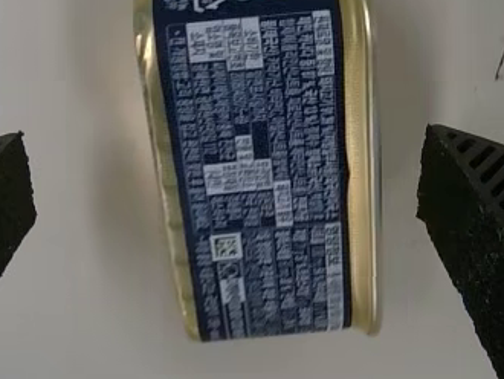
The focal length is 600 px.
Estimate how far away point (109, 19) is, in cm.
17.5
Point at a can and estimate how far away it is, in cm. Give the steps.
Pixel: (255, 58)
Edges: (153, 152), (377, 141)
Span in the image = √((377 − 153)² + (152 − 141)²) = 224 px
Actual span ≈ 5.0 cm
Depth = focal length × actual span / span in the image = 600 × 5.0 / 224 = 13.4 cm
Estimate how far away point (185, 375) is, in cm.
22.6
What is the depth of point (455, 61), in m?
0.191
